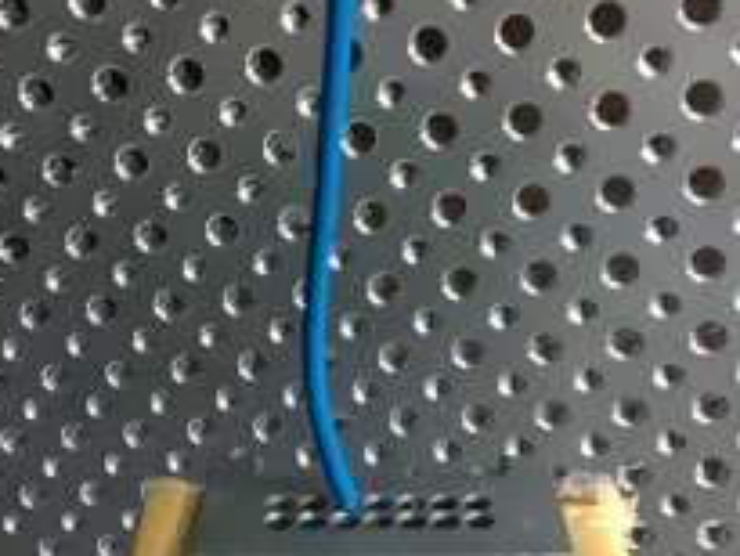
viewer distance to the surface at (734, 225) ... 10 inches
viewer distance to the surface at (658, 445) ... 11 inches
viewer distance to the surface at (673, 131) ... 10 inches
viewer distance to the surface at (655, 485) ... 12 inches
viewer distance to the surface at (532, 402) ... 11 inches
viewer distance to the surface at (655, 279) ... 11 inches
distance camera to the surface at (23, 337) ... 12 inches
